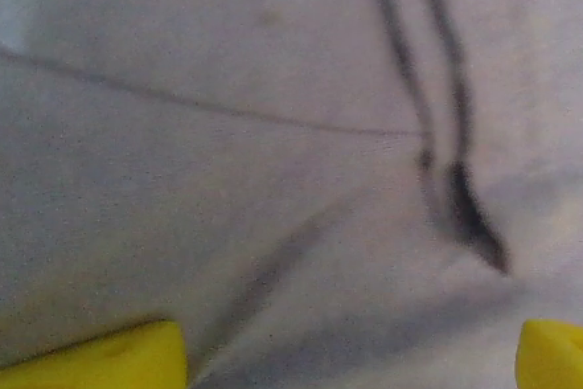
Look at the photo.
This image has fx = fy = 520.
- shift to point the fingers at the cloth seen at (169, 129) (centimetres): left by 3 / up by 4
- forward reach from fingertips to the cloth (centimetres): 1
